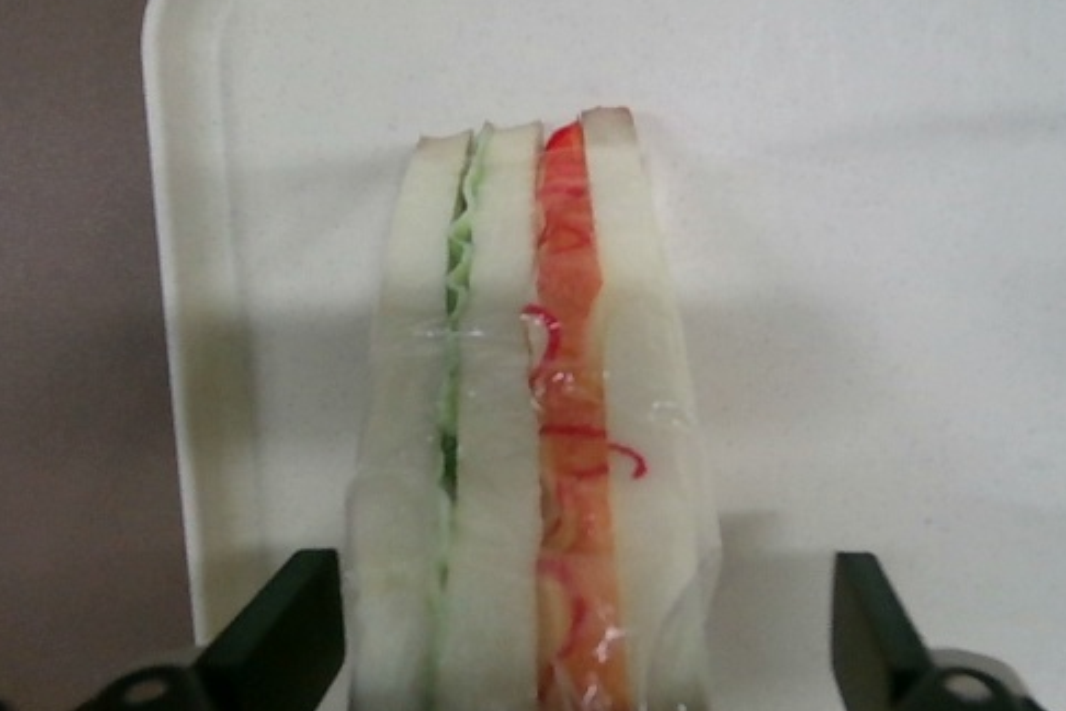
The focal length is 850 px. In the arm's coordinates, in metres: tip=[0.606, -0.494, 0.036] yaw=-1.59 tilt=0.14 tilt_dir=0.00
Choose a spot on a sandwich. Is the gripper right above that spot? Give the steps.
Sandwich: at (531, 503)
Where the gripper would land: (594, 564)
Error right in the picture ≈ -0.005 m
Error up in the picture ≈ 0.023 m
Picture right, in the arm's axes = (cos(yaw), sin(yaw)) = (cos(-1.59), sin(-1.59)) = (-0.019, -1.000)
Picture up, in the arm's axes = (-sin(yaw), cos(yaw)) = (1.000, -0.019)
Move = error right · picture right + error up · picture up = -0.005 · (-0.019, -1.000) + 0.023 · (1.000, -0.019) = (0.023, 0.005) m
Target = tip + move = (0.606, -0.494) + (0.023, 0.005) = (0.629, -0.489) m
Length of the move = √(0.023² + 0.005²) = 0.024 m
Lined up (within 0.02 m)? 0.024 ≥ 0.02, so no
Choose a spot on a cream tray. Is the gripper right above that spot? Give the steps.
Cream tray: at (1003, 194)
Where the gripper would land: (594, 564)
Error right in the picture ≈ 0.091 m
Error up in the picture ≈ 0.072 m
Picture right, in the arm's axes = (cos(yaw), sin(yaw)) = (cos(-1.59), sin(-1.59)) = (-0.019, -1.000)
Picture up, in the arm's axes = (-sin(yaw), cos(yaw)) = (1.000, -0.019)
Move = error right · picture right + error up · picture up = 0.091 · (-0.019, -1.000) + 0.072 · (1.000, -0.019) = (0.070, -0.092) m
Target = tip + move = (0.606, -0.494) + (0.070, -0.092) = (0.676, -0.586) m
Length of the move = √(0.070² + (-0.092)²) = 0.116 m
Lined up (within 0.02 m)? 0.116 ≥ 0.02, so no
